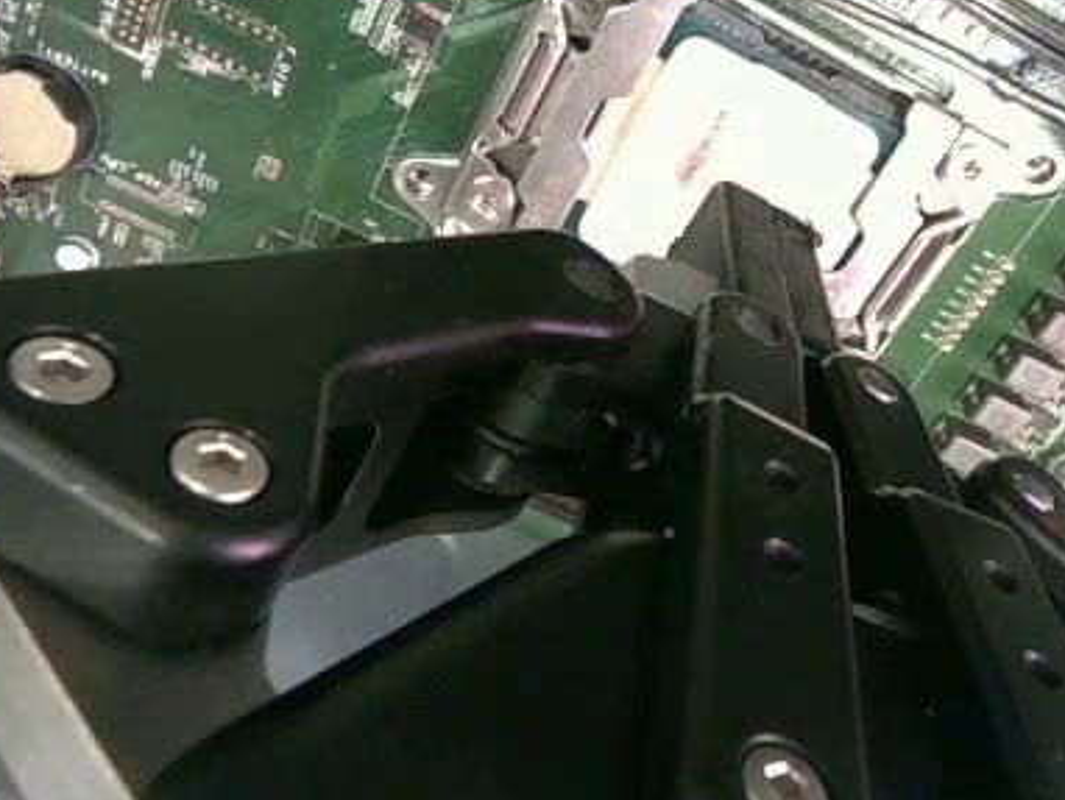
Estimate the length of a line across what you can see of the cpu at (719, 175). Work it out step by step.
Physical span ≈ 4.5 cm
Edges: (622, 127), (852, 242)
Span in pixels = √((852 − 622)² + (242 − 127)²) = 257 px
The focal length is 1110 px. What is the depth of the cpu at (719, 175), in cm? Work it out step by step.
Distance from the camera = focal length × physical span / span in pixels = 1110 × 4.5 / 257 = 19.4 cm
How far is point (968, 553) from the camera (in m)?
0.09
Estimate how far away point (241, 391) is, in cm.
7.6
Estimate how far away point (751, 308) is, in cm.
12.4
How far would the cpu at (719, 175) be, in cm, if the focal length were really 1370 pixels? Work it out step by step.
Distance from the camera = focal length × physical span / span in pixels = 1370 × 4.5 / 257 = 24.0 cm
